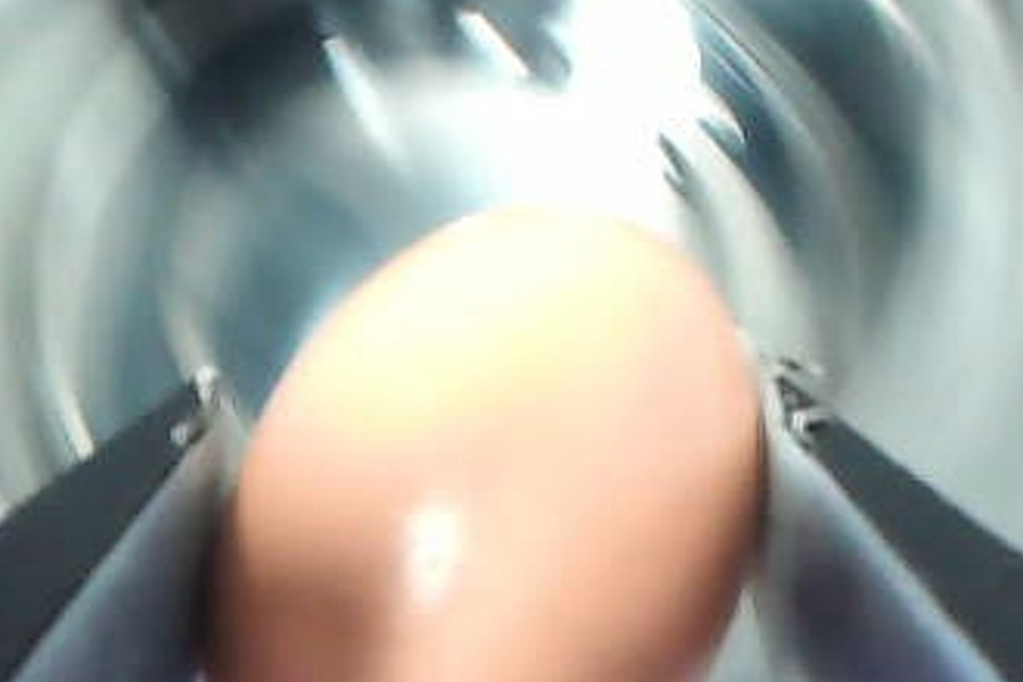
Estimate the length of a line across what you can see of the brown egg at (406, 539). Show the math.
Real span ~ 4.3 cm
Edges: (221, 539), (751, 539)
Apparent span = 751 - 221 = 530 px
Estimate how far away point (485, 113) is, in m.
0.349
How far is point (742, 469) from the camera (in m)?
0.117
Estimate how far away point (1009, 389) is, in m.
0.240
